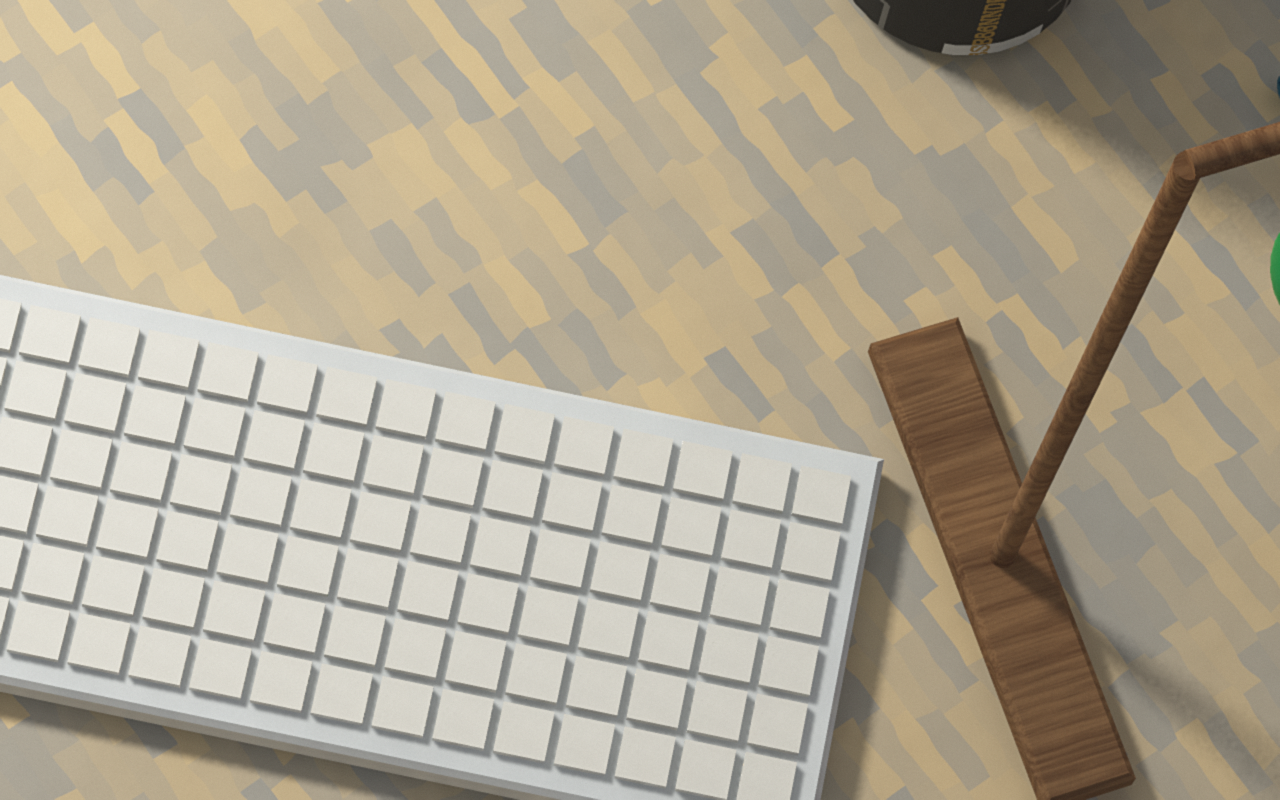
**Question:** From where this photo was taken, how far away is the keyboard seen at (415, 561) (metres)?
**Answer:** 1.48 m from the camera.

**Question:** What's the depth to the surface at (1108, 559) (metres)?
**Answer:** That's 1.52 m.

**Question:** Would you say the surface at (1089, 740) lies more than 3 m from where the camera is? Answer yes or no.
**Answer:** No

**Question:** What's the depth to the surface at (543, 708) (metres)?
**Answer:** Close to 1.47 m.

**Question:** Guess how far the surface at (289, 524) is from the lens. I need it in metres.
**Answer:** 1.49 m or so.

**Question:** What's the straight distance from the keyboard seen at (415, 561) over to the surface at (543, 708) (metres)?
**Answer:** Best guess: 0.06 m.

